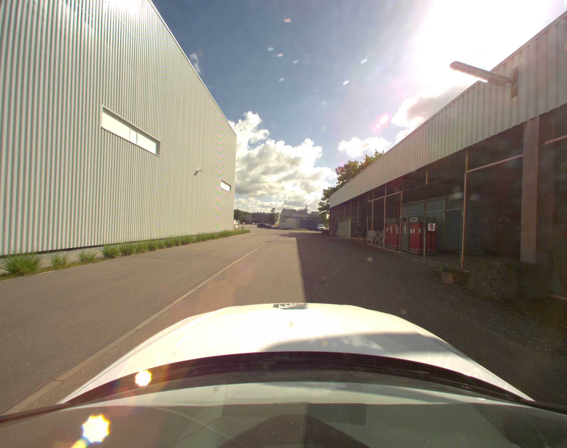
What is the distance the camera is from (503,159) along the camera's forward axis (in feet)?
18.5

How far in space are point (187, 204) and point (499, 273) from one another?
18851 mm

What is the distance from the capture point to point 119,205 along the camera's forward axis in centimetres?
1106

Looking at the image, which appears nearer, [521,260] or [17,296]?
[17,296]

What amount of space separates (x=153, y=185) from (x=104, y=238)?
464 cm

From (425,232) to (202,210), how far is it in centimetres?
1878

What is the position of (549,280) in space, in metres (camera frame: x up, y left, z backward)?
(-1.25, -5.81, -4.70)

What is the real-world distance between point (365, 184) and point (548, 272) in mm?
11565

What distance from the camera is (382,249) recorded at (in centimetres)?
1231

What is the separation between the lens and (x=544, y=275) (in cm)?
459

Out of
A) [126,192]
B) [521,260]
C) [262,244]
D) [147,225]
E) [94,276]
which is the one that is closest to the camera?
[521,260]

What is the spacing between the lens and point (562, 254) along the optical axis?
14.4ft

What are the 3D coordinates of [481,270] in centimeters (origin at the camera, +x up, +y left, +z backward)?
(-103, -427, -467)

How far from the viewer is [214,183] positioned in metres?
23.9

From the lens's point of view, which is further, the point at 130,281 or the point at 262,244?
the point at 262,244

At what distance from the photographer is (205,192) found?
847 inches

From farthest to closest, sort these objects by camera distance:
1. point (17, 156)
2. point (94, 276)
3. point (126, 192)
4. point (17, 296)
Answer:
point (126, 192), point (17, 156), point (94, 276), point (17, 296)

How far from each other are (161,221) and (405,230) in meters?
15.3

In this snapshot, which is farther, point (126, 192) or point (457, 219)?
point (126, 192)

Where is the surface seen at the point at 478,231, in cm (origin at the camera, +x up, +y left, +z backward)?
(-40, -907, -1009)

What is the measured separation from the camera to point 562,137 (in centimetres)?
418

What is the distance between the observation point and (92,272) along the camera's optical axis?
597 centimetres

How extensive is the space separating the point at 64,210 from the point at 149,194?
198 inches
